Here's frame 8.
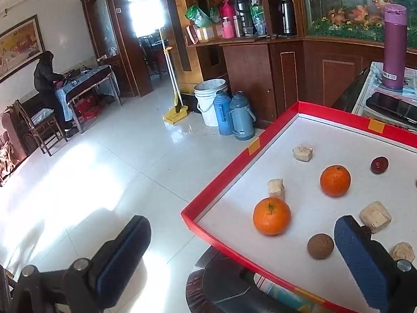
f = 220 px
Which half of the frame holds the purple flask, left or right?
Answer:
Right.
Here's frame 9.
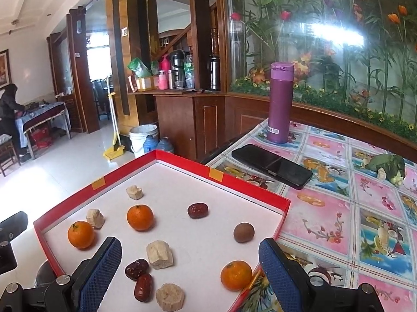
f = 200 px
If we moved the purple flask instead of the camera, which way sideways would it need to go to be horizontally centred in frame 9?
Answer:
Left.
